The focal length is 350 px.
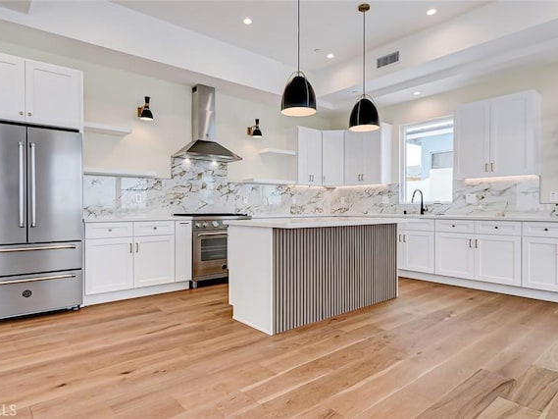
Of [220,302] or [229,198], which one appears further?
[229,198]

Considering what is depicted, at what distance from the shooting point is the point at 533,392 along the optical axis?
2.09 m

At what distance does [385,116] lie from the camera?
6374 millimetres

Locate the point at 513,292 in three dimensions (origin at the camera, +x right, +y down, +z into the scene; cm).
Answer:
(291, 104, 443)

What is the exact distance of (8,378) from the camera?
2.16 m

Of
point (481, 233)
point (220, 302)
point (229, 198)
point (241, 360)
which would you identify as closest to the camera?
point (241, 360)

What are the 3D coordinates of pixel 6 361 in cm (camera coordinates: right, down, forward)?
(-191, 107, 239)

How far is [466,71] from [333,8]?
2.04 metres

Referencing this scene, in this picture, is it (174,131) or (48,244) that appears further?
(174,131)

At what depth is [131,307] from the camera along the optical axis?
376 centimetres

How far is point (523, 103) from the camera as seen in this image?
4526 mm

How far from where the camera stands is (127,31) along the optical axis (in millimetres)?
3964

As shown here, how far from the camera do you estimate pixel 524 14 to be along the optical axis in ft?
11.8

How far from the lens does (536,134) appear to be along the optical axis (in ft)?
14.8

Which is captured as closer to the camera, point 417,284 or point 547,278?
point 547,278

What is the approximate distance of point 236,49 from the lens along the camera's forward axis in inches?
194

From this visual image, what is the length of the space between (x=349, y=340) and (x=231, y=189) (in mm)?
3405

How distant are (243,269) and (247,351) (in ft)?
2.75

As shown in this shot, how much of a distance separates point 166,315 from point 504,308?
3583mm

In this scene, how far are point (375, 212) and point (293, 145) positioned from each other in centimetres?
193

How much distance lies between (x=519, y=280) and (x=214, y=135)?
4.43 meters

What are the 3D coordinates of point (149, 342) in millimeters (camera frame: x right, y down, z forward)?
(-1040, 1069, 2765)

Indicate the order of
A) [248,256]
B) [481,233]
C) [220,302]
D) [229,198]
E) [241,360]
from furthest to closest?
[229,198]
[481,233]
[220,302]
[248,256]
[241,360]
